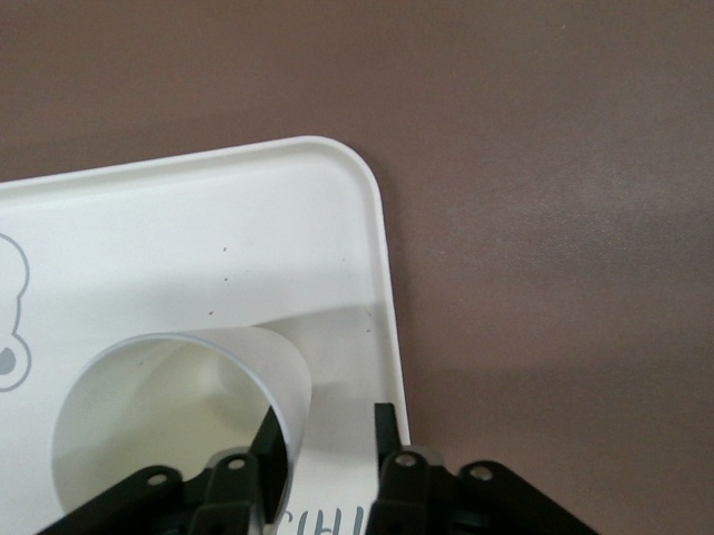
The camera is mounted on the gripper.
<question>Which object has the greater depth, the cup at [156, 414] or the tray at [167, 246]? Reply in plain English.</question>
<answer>The tray, I'd say.</answer>
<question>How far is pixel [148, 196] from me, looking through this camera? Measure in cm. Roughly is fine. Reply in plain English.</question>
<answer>It's roughly 21 cm from the lens.</answer>
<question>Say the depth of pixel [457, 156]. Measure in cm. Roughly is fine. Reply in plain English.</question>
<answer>Depth: 20 cm.</answer>
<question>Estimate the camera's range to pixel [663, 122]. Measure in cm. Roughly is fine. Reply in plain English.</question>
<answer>Around 20 cm.</answer>
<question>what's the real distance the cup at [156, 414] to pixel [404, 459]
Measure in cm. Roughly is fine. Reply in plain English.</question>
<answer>About 11 cm.</answer>
